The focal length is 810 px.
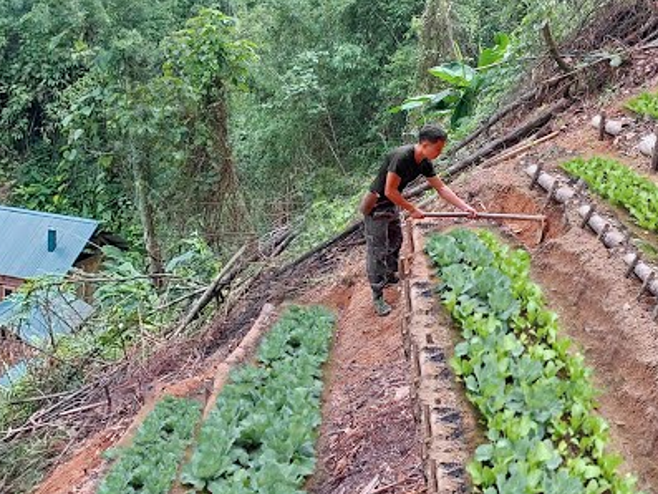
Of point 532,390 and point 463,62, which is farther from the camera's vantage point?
point 463,62

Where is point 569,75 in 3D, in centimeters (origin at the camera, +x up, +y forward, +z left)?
(241, 1132, -337)

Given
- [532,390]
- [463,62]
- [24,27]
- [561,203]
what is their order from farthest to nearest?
[24,27] > [463,62] > [561,203] > [532,390]

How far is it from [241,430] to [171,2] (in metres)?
18.9

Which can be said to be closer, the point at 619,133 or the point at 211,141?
the point at 619,133

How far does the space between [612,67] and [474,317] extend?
254 inches

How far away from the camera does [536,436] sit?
432 cm

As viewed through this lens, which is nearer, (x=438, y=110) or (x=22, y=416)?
(x=22, y=416)

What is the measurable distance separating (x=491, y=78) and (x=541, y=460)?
10.3m

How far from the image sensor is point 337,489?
514 centimetres

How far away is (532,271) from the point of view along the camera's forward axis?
746 centimetres

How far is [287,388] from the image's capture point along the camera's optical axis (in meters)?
6.53

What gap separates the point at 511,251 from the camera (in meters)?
7.68

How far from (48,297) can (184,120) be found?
14.6ft

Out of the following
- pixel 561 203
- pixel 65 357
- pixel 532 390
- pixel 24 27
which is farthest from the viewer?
pixel 24 27

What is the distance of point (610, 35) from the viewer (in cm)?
1213

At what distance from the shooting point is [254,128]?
1740 cm

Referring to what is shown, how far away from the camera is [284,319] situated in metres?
8.37

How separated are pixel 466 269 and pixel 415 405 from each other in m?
2.06

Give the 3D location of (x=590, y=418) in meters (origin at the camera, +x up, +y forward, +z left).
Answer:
(-0.93, 4.41, -1.41)

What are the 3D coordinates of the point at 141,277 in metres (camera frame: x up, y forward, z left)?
(-0.42, 10.98, 2.55)

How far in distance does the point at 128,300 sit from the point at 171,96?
161 inches

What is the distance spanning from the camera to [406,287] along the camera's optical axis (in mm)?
7131
